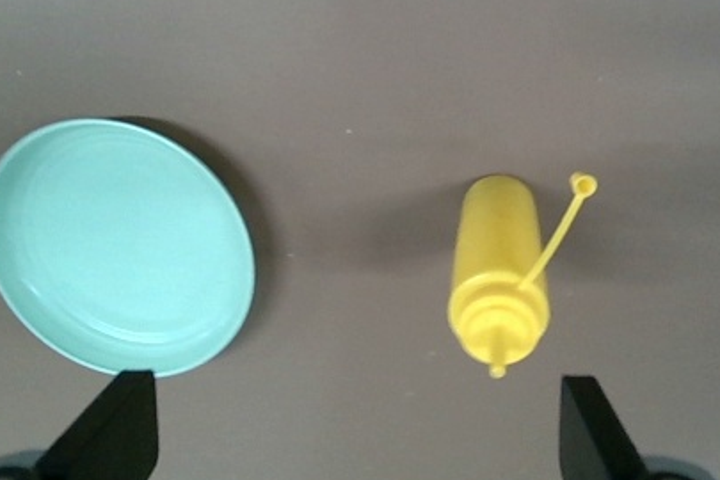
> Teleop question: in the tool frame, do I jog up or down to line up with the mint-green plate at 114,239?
Down
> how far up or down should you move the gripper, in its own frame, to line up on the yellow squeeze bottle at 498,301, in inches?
Down by 1.3in
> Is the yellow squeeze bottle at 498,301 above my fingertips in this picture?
Yes
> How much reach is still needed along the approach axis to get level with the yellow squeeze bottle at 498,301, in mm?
153mm
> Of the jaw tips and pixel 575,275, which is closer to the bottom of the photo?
The jaw tips
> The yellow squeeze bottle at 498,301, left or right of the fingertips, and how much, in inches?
Right by 2.1in
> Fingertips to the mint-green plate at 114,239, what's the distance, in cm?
39.1cm
